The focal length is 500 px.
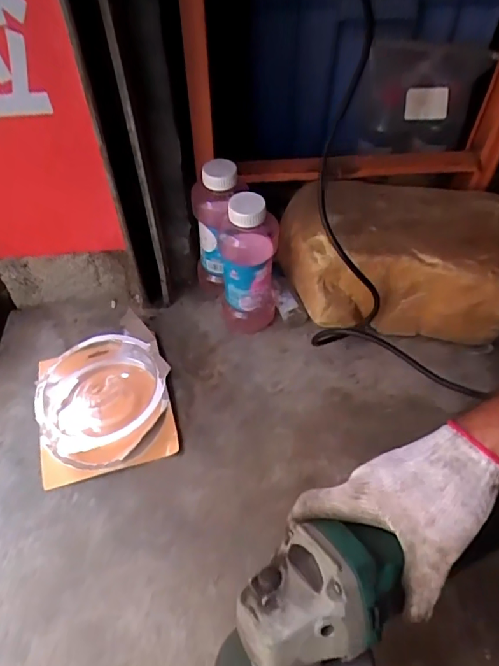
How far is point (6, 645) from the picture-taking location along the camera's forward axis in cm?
46.4

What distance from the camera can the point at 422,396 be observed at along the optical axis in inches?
24.40

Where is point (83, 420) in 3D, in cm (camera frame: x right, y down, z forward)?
(-19.6, 10.4, 59.8)

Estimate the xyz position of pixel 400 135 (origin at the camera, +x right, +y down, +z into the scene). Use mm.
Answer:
(240, -315, 806)

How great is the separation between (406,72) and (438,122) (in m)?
0.101

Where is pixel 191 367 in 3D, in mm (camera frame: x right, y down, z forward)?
(-75, 45, 657)

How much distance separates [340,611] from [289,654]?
0.134 feet

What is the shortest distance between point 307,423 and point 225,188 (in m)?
0.301

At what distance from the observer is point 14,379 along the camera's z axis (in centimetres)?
66.0

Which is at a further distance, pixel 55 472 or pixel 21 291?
pixel 21 291

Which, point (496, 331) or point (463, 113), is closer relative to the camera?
point (496, 331)

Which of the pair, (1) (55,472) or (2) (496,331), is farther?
(2) (496,331)

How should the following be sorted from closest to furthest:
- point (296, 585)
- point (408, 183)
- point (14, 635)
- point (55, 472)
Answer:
point (296, 585) → point (14, 635) → point (55, 472) → point (408, 183)

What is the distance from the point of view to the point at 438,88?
73.7 centimetres

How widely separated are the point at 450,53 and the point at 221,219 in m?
0.460

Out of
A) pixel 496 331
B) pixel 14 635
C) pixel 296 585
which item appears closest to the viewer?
pixel 296 585

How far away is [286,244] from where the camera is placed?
0.683 meters

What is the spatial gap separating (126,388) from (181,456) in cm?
10.9

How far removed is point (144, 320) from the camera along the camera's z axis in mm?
714

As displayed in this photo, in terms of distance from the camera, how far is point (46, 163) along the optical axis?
0.559 metres

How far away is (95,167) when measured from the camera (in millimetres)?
554

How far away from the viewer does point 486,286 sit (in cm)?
57.1

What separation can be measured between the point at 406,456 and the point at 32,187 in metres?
0.504
